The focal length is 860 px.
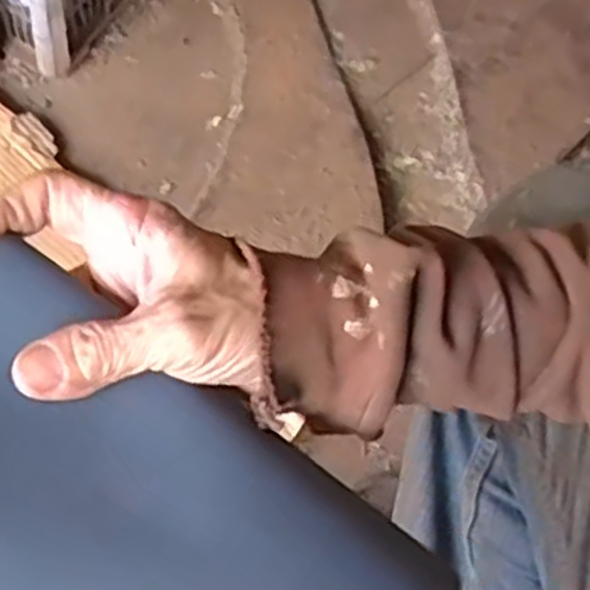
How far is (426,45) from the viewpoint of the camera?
0.996 m

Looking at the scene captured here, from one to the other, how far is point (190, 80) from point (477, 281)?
646 millimetres

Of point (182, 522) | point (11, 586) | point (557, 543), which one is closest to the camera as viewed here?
point (11, 586)

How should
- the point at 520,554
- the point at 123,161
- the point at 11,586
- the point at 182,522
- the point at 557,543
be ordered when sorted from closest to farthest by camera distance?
1. the point at 11,586
2. the point at 182,522
3. the point at 557,543
4. the point at 520,554
5. the point at 123,161

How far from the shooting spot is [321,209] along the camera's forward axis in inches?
34.12

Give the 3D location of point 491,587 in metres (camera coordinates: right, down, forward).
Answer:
(0.123, 0.183, 0.541)

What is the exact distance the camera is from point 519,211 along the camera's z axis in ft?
1.455

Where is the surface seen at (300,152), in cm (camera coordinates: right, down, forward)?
(0.3, -14.1, 90.1)

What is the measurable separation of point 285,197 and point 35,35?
28.8cm

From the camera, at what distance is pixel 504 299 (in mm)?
347

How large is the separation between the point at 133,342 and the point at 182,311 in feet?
0.069

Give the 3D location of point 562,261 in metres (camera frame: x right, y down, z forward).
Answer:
(0.104, -0.012, 0.360)

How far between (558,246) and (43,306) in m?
0.205

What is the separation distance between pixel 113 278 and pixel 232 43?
657mm

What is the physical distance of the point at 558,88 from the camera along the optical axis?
984 millimetres

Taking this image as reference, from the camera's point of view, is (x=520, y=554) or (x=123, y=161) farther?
(x=123, y=161)

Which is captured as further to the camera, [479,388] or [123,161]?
[123,161]

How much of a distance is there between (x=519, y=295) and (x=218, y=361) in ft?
0.403

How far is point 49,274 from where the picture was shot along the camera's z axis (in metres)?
0.334

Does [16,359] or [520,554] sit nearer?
[16,359]

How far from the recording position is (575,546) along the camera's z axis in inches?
17.67

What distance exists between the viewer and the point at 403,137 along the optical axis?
948 mm

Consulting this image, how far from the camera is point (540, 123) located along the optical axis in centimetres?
95.2
